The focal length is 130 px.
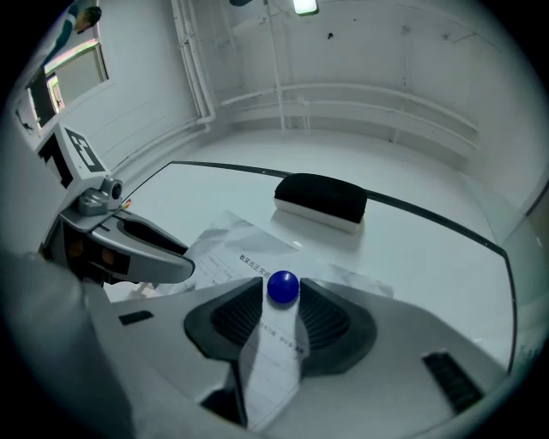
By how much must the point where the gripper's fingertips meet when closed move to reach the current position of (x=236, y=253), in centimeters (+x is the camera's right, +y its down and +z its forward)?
(-4.1, -1.0, 4.1)

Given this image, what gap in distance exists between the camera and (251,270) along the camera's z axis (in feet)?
0.428

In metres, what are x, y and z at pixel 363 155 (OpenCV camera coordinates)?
(0.739, -0.527, 0.926)

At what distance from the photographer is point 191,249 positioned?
15.9 cm

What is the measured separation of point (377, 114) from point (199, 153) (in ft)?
7.498

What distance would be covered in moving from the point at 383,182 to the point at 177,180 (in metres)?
1.038

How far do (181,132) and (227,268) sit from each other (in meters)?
2.296

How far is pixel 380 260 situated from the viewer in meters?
0.113

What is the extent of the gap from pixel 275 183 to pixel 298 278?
16.3 centimetres

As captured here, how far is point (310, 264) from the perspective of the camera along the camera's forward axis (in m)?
0.126

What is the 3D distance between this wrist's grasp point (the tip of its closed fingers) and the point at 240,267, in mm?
43

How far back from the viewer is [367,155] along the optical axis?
3.034 feet

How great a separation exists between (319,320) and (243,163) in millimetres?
1124

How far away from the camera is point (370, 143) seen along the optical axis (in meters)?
1.140

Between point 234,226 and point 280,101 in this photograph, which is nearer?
point 234,226

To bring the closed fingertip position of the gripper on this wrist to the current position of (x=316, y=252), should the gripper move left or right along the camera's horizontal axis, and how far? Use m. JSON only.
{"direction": "right", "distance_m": 0.050}

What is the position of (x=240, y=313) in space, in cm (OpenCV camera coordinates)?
(-2.5, 6.7, 7.6)

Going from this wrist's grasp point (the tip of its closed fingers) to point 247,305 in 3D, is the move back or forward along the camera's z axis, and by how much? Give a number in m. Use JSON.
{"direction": "back", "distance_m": 0.019}

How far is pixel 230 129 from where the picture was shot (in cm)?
210.3

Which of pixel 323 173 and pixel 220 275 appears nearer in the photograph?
pixel 220 275

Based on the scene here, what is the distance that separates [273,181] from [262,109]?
2034mm

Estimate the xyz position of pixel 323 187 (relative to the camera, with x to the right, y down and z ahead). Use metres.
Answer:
(0.056, -0.035, 0.146)

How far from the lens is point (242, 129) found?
2.148 metres

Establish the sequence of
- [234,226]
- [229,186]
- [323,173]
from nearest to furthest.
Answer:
1. [234,226]
2. [229,186]
3. [323,173]

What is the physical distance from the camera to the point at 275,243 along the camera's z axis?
14.9cm

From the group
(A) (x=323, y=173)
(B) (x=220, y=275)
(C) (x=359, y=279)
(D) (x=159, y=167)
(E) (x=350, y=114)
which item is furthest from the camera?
(D) (x=159, y=167)
